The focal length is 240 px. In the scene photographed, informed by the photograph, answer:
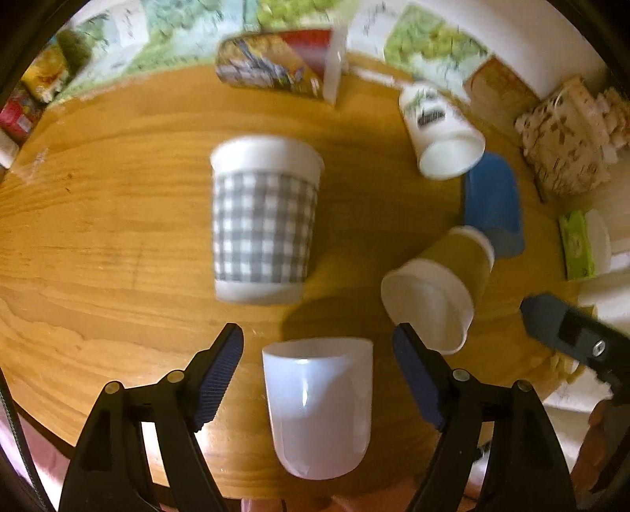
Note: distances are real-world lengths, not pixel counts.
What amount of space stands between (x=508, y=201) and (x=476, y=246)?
8.1 centimetres

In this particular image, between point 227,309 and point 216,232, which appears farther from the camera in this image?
point 227,309

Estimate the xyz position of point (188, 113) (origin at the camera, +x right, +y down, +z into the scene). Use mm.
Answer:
(-125, -147, 181)

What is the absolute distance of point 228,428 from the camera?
152mm

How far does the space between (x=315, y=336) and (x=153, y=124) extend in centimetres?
25.3

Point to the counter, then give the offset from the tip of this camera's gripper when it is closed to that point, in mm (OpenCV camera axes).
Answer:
(117, 220), offset (-170, -72, 25)

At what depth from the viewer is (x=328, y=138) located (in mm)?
205

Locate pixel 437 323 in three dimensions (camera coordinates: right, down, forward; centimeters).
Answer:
(8.0, 3.9, 14.1)

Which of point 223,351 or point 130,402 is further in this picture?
point 223,351

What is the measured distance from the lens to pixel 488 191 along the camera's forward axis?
0.18 m

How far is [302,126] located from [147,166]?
150 mm

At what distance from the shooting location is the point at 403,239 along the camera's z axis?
205 millimetres

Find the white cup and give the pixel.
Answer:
(319, 405)

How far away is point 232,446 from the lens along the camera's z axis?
0.492 ft

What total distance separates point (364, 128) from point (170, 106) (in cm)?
20.5

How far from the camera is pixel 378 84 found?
23.4 centimetres

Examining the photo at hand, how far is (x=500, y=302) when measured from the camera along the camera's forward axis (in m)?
0.23

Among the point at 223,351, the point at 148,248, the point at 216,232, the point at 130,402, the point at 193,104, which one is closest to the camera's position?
the point at 130,402

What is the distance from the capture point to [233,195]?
11.7 cm
